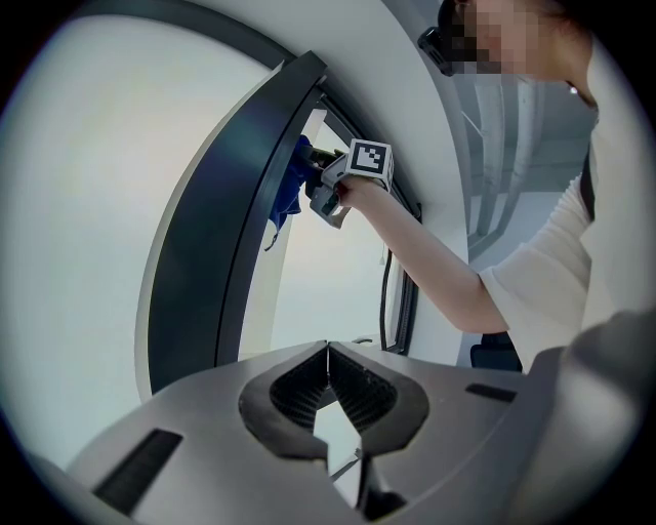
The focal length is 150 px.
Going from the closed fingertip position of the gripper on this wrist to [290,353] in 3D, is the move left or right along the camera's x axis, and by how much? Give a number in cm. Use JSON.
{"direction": "left", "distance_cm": 3.0}

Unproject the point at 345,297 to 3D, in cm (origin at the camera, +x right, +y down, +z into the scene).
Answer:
(6.2, 11.1, 49.4)

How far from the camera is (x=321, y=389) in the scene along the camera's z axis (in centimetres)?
9.1

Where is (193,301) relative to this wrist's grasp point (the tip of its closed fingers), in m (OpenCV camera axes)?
(-0.155, -0.011, 0.027)

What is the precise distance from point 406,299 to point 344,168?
0.754 metres

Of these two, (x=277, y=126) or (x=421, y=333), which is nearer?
(x=277, y=126)

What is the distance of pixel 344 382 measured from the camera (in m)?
0.082

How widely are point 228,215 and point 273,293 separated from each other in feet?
0.642

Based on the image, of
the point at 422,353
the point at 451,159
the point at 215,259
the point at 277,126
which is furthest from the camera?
the point at 422,353

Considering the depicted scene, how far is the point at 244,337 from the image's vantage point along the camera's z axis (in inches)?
10.58

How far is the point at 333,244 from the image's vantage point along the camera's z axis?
0.452m

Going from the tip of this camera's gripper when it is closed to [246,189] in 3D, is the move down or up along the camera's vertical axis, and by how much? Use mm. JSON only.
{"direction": "up", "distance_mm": 152}

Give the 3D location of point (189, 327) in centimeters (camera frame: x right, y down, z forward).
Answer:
(-15.2, 7.1, 13.0)

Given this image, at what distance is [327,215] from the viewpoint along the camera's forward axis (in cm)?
26.8

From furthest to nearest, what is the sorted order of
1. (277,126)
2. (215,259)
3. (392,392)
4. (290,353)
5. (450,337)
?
1. (450,337)
2. (277,126)
3. (215,259)
4. (290,353)
5. (392,392)

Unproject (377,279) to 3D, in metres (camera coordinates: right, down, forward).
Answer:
(0.221, 0.068, 0.651)

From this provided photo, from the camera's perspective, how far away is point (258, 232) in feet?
0.694

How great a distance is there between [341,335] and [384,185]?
44.9 cm

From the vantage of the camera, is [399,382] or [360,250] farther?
[360,250]

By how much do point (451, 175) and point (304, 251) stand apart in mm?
816

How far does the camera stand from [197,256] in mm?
141

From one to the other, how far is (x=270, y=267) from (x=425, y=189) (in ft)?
2.989

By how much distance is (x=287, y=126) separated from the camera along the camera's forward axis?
227mm

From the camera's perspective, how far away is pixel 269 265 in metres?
0.311

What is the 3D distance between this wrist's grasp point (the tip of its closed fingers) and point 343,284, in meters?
0.380

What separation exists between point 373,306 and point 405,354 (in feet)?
1.267

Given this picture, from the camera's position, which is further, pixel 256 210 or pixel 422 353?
pixel 422 353
